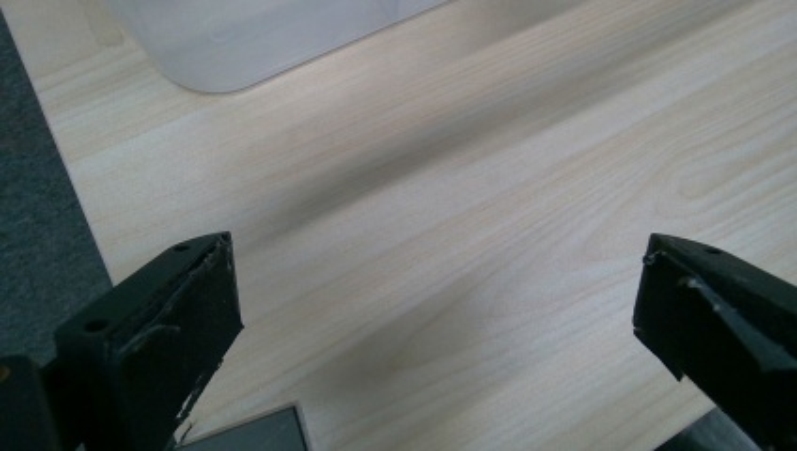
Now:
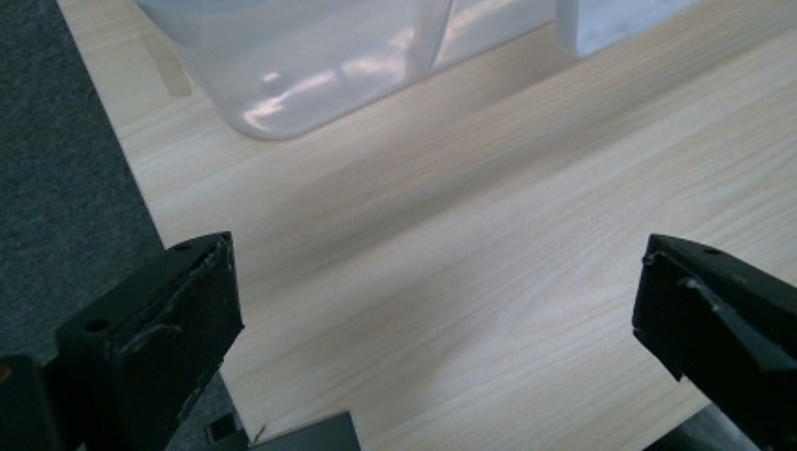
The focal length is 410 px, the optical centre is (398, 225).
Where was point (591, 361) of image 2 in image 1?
[586, 347]
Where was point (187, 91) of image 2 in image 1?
[118, 40]
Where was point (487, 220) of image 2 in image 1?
[463, 184]
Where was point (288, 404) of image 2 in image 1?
[224, 397]
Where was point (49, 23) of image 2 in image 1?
hidden
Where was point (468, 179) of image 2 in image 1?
[441, 137]
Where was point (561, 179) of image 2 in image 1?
[548, 137]
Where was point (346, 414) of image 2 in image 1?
[292, 409]
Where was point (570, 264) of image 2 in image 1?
[560, 233]
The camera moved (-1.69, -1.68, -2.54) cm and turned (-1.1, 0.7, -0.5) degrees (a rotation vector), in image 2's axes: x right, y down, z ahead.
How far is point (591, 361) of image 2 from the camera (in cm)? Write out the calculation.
In image 1: (586, 347)
Lens distortion: small
Without the rotation = (586, 347) rotated by (1.1, -0.7, 0.5) degrees = (578, 339)
Shift in y = 339 - 361 = -22 px
Pixels from centre = 339 - 225 = 114 px
Depth = (focal length · move down - pixels from centre · move ahead) / shift = (410 · (-1.68) - 114 · (-2.54)) / (-22) = (-688.8 - (-289.56)) / (-22) = -399.24 / (-22) = 18.1 cm
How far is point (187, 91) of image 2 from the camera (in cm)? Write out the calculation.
In image 1: (118, 40)
Lens distortion: small
Without the rotation = (118, 40) rotated by (1.1, -0.7, 0.5) degrees = (110, 26)
Shift in x = 110 - 187 = -77 px
Pixels from centre = 110 - 398 = -288 px
Depth = (focal length · move right - pixels from centre · move ahead) / shift = (410 · (-1.69) - (-288) · (-2.54)) / (-77) = (-692.9 - 731.52) / (-77) = -1424.42 / (-77) = 18.5 cm
